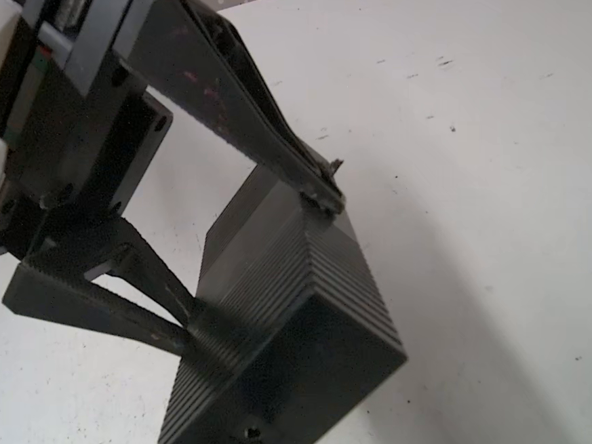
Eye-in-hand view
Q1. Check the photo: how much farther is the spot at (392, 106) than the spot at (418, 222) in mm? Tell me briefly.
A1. About 96 mm further away.

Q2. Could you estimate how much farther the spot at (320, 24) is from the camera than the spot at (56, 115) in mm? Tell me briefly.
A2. About 426 mm.

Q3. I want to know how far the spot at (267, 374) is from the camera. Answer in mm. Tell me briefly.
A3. The camera is 101 mm from the spot at (267, 374).

